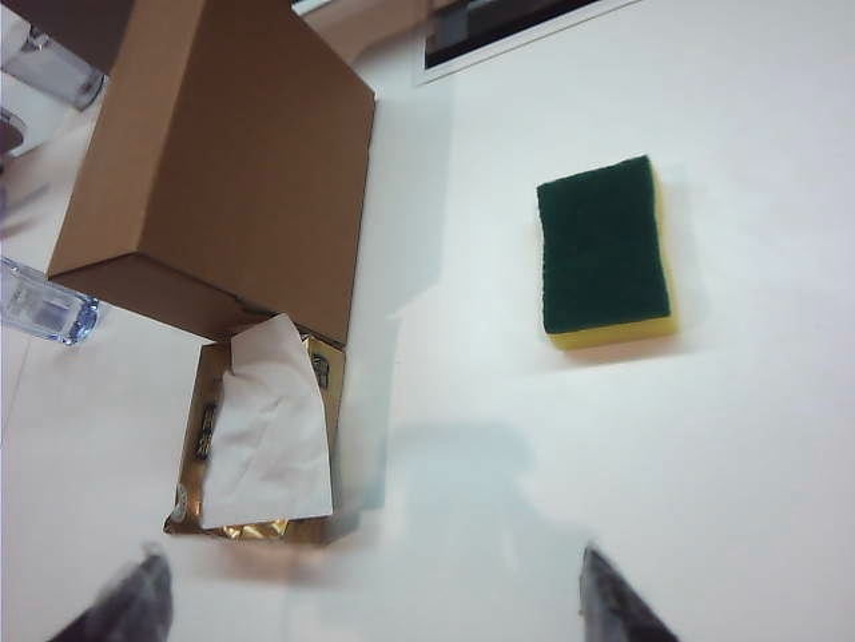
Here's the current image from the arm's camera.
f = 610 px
What's the range from the camera to the tissue pack (m)? Use a full sentence.

Along the camera's viewing axis, the tissue pack is 0.391 meters out.

What's the range from the camera to the sponge (m)? Use a full sentence.

Along the camera's viewing axis, the sponge is 0.353 meters out.

Could you tell me how far to the left or right the tissue pack is from the fingers (m)? Use a full sentence.

For the fingers to line up with the tissue pack, the hand should shift 0.107 meters left.

Relative to the gripper, how far over to the left or right is the sponge (m)? Use a full sentence.

Laterally, the sponge lies away from the gripper tips by 0.101 meters right.

